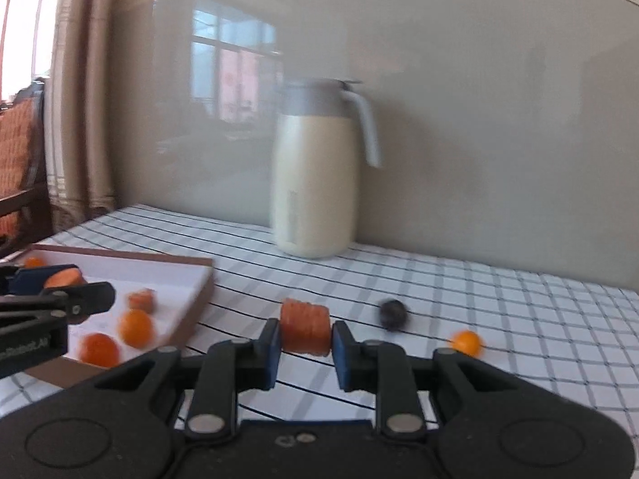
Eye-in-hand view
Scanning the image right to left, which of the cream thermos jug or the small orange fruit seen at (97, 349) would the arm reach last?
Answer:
The small orange fruit
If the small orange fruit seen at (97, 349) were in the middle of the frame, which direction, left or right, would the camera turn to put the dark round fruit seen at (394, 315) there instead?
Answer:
Right
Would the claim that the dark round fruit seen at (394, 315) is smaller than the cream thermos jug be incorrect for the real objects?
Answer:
No
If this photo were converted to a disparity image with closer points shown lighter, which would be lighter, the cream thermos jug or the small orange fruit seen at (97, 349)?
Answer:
The small orange fruit
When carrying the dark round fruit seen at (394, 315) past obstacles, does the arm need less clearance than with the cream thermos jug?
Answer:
Yes
